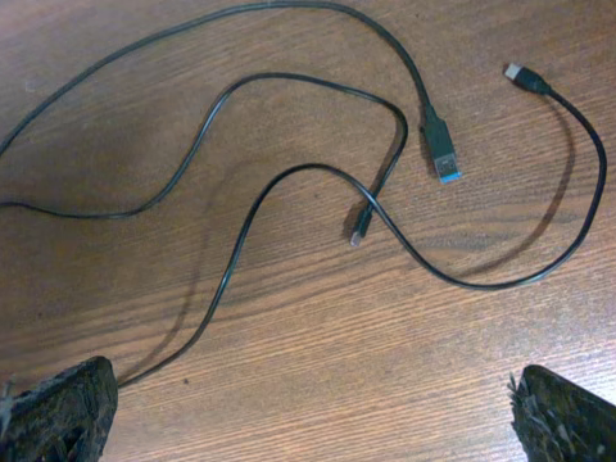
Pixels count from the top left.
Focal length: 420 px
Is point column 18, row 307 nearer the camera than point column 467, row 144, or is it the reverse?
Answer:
point column 467, row 144
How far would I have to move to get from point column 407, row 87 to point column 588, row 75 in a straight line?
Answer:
around 4.3 inches
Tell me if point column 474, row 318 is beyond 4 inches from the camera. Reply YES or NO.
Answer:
YES
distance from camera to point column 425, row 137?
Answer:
around 10.3 inches
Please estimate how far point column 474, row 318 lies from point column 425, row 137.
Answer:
around 4.5 inches
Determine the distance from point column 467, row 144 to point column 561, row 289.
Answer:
around 4.0 inches
